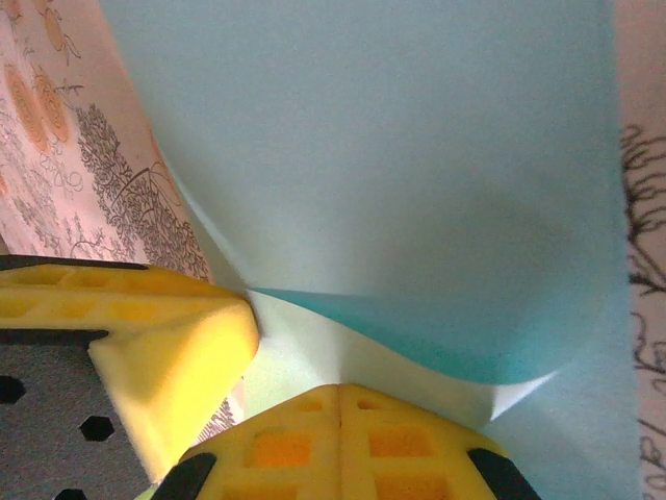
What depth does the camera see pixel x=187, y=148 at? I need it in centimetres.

About 10.0 cm.

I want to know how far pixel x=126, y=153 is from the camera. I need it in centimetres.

About 12.8 cm.

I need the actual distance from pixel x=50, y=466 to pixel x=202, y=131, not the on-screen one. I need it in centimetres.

About 7.5 cm.

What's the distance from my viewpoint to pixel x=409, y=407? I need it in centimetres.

About 7.7 cm.

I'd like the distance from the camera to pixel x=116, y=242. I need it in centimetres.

About 17.1 cm.

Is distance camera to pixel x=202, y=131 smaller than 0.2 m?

Yes.

